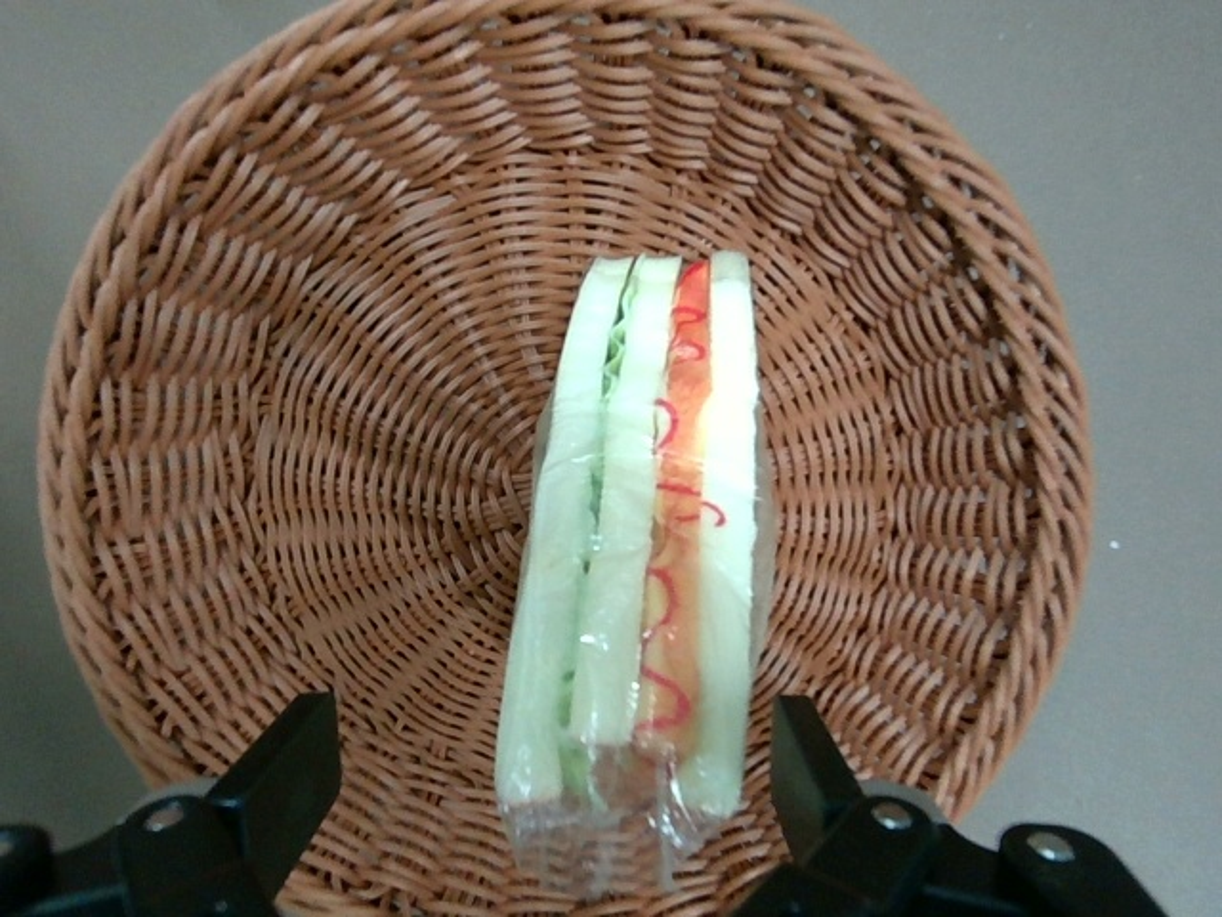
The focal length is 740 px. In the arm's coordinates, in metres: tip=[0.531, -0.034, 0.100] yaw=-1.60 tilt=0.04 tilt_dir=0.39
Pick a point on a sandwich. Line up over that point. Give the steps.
Sandwich: at (640, 575)
Where the gripper would land: (561, 705)
Gap right in the picture ≈ 0.017 m
Gap up in the picture ≈ 0.031 m
Picture right, in the arm's axes = (cos(yaw), sin(yaw)) = (cos(-1.60), sin(-1.60)) = (-0.029, -1.000)
Picture up, in the arm's axes = (-sin(yaw), cos(yaw)) = (1.000, -0.029)
Move = gap right * picture right + gap up * picture up = 0.017 * (-0.029, -1.000) + 0.031 * (1.000, -0.029) = (0.031, -0.018) m
Goal = tip + move = (0.531, -0.034) + (0.031, -0.018) = (0.562, -0.052) m
Distance to move = sqrt(0.031^2 + (-0.018)^2) = 0.036 m
Lined up before moving (within 0.02 m)? 0.036 >= 0.02, so no
